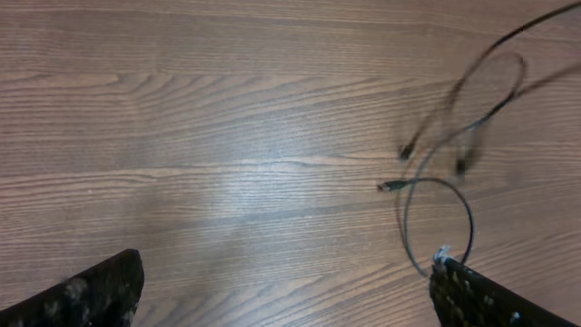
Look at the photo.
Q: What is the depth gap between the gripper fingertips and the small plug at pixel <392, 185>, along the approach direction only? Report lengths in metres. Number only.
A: 0.316
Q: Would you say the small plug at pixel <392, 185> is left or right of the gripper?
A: right
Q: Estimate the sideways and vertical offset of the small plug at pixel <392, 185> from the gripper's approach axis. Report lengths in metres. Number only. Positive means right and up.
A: [0.153, -0.154]
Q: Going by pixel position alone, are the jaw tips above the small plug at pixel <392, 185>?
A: no
